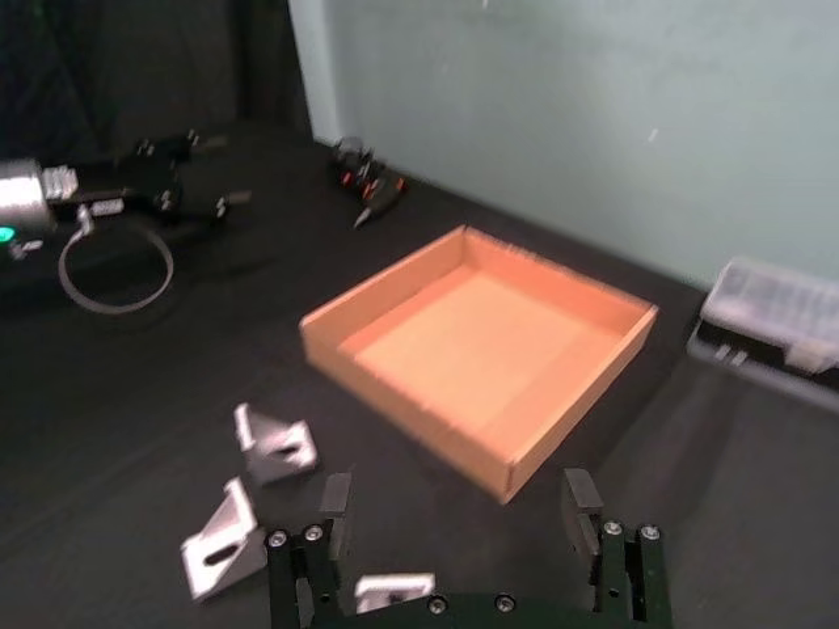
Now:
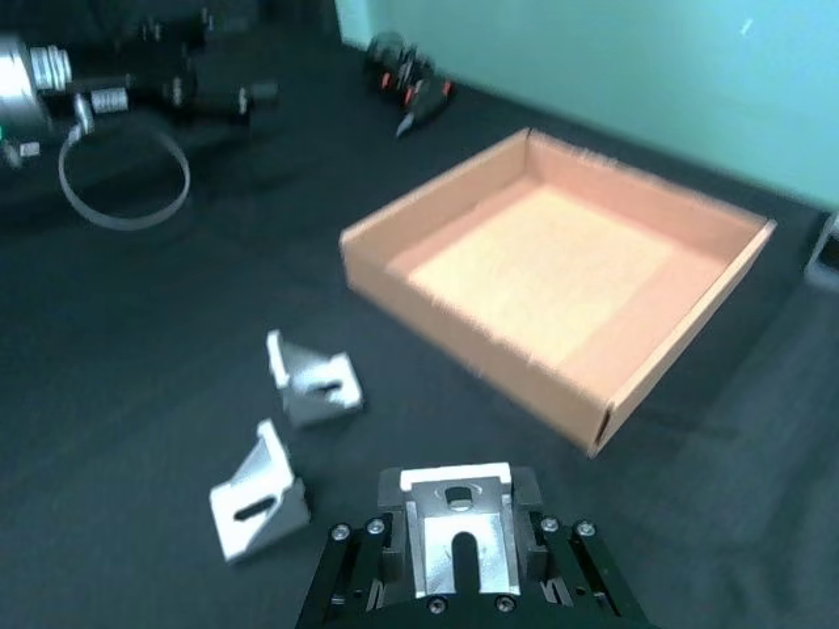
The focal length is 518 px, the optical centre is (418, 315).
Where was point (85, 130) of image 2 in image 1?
[85, 232]
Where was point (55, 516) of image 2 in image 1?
[45, 568]
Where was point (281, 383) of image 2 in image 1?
[246, 447]
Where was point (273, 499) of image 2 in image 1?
[237, 546]
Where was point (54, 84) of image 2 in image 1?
[61, 195]
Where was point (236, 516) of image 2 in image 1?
[206, 561]
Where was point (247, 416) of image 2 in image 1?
[217, 474]
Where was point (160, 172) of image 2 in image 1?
[145, 258]
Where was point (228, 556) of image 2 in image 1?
[196, 595]
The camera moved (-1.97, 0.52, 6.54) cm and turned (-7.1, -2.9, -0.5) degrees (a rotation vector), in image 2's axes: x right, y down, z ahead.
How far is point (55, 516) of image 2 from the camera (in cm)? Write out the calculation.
Same point in image 1: (45, 568)
Lens distortion: small
With the camera's turn undone = (45, 568) rotated by (7.1, 2.9, 0.5) degrees = (98, 483)
Shift in x = 98 - 55 = 43 px
Pixels from centre = 98 - 418 = -320 px
Depth = (focal length * move right - pixels from centre * move ahead) / shift = (518 * (-1.97) - (-320) * 6.54) / 43 = (-1020.46 - (-2092.8)) / 43 = 1072.34 / 43 = 24.9 cm
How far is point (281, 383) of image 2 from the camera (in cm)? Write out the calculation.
Same point in image 1: (246, 447)
Lens distortion: small
With the camera's turn undone = (246, 447) rotated by (7.1, 2.9, 0.5) degrees = (277, 378)
Shift in y = 378 - 383 = -5 px, too small to triangulate
Depth by eye: about 25.2 cm
